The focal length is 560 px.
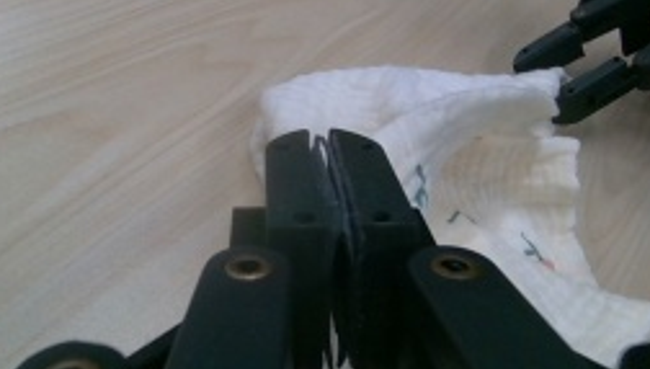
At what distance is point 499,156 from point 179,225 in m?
0.13

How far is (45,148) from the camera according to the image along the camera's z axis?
0.19 metres

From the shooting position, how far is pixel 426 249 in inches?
3.08

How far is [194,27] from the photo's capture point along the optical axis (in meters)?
0.26

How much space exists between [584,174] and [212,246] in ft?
0.66

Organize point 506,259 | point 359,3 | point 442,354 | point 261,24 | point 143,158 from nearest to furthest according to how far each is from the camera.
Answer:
point 442,354
point 143,158
point 506,259
point 261,24
point 359,3

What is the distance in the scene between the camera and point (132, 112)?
0.21 metres

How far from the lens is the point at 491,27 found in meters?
0.37

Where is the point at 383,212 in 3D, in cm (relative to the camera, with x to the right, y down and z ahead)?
(0.8, 0.4, 8.3)

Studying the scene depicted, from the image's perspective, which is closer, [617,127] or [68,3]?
[68,3]

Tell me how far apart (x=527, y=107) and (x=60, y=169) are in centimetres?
18.0

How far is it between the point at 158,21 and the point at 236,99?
57 millimetres

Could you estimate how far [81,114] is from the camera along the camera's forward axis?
20.3 cm

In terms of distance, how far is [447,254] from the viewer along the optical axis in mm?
77

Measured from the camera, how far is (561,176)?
0.806 feet

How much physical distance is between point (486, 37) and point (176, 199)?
0.793 ft

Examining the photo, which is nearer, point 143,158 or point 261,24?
point 143,158

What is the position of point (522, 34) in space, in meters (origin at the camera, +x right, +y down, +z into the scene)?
(0.129, -0.099, 0.377)

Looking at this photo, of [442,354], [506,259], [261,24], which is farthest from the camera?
[261,24]

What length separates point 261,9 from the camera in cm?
28.8

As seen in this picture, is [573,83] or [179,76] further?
[573,83]

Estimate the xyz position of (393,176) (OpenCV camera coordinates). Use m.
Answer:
(0.011, -0.001, 0.094)

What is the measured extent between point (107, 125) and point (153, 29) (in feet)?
0.21
